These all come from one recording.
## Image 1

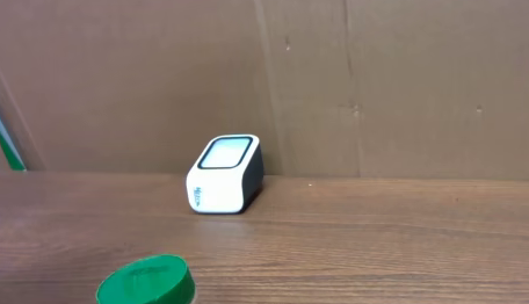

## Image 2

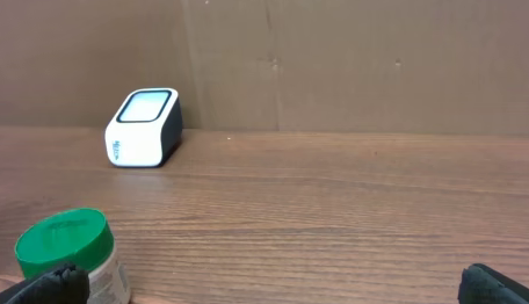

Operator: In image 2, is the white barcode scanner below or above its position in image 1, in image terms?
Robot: above
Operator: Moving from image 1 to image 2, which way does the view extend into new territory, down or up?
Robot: down
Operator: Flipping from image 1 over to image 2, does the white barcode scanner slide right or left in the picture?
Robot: left
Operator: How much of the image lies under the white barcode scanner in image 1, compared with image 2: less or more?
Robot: less
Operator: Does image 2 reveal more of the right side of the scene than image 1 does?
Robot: yes
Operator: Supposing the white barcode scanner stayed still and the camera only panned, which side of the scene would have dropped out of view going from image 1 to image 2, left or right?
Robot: left
